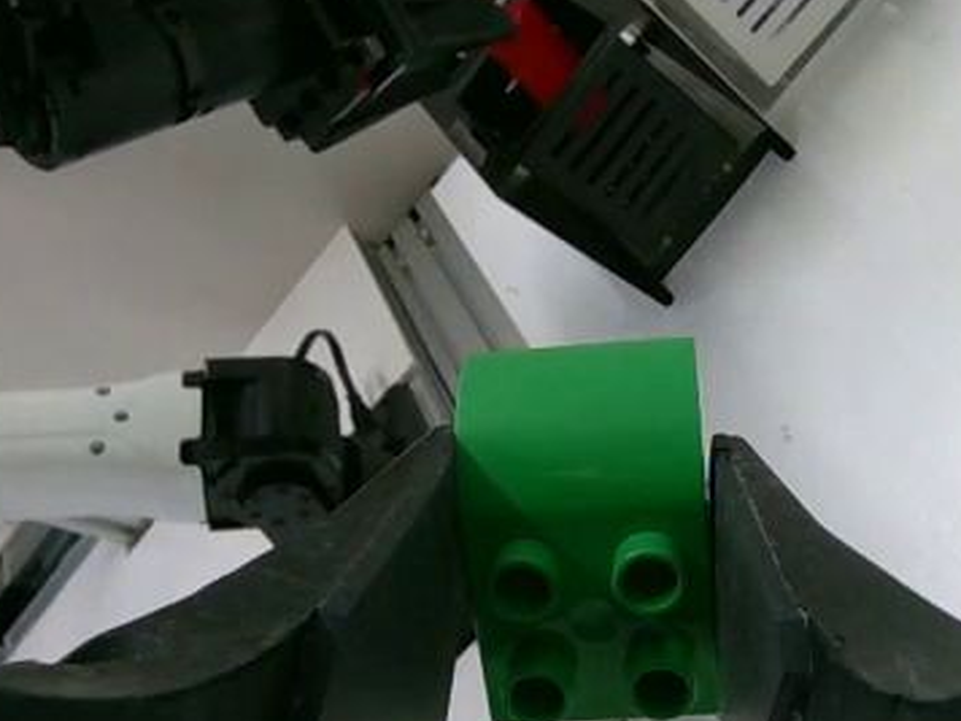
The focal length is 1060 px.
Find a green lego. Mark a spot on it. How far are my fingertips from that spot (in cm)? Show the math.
Where the fingertips would meet: at (589, 455), depth ≈ 14.9 cm
Green lego: at (581, 441), depth ≈ 13.2 cm
Ahead = object depth - fingertip depth = 13.2 - 14.9 = -1.7 cm
Right of the fingertips ≈ 0.0 cm
Down from the fingertips ≈ -0.4 cm
Straight-line distance = sqrt(ahead^2 + right^2 + down^2) = sqrt((-1.7)^2 + 0.0^2 + (-0.4)^2) = 1.7 cm
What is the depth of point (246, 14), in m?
0.393
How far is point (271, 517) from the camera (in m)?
0.521
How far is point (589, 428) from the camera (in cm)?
13.3
